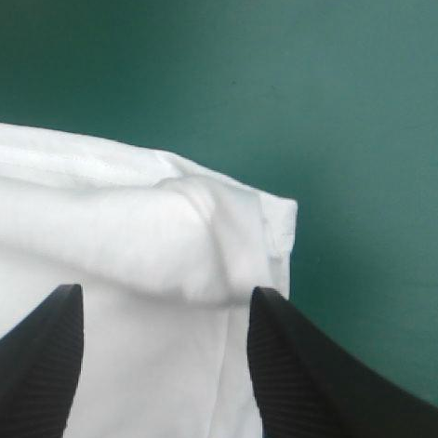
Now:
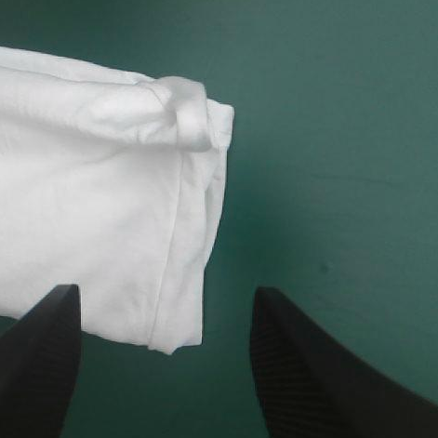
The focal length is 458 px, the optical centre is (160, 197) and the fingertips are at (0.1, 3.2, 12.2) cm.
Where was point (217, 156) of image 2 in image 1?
[277, 265]
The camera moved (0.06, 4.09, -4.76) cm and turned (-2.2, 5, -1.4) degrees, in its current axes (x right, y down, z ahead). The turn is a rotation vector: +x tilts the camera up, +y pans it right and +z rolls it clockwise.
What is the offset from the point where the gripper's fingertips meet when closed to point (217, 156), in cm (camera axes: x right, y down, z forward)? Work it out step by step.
Same point in image 1: (277, 265)
Lens distortion: small
With the camera's turn undone = (277, 265) rotated by (2.2, -5, 1.4) degrees = (233, 248)
Shift in y = 248 - 156 = 92 px
Pixels from centre = 248 - 197 = 51 px
Depth = (focal length * move down - pixels from centre * move ahead) / shift = (458 * 4.09 - 51 * (-4.76)) / 92 = (1873.22 - (-242.76)) / 92 = 2115.98 / 92 = 23.0 cm
Right of the camera = (x - centre x) * depth / focal length = (217 - 160) * 23.0 / 458 = 2.9 cm
Down from the camera = (y - centre y) * depth / focal length = (156 - 197) * 23.0 / 458 = -2.1 cm
Offset = (right, down, depth) - fingertips = (2.9, -2.1, 23.0) - (0.1, 3.2, 12.2) = (2.8, -5.3, 10.8) cm
Would closing now pinch that exact spot? no
